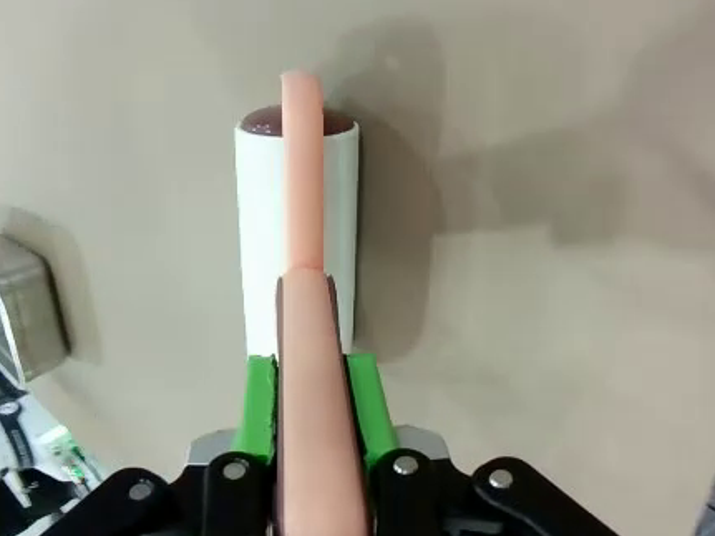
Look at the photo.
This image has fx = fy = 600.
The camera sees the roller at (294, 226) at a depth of 17.5 centimetres.
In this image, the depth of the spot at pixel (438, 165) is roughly 21.2 centimetres.
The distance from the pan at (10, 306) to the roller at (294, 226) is 39.9 centimetres.
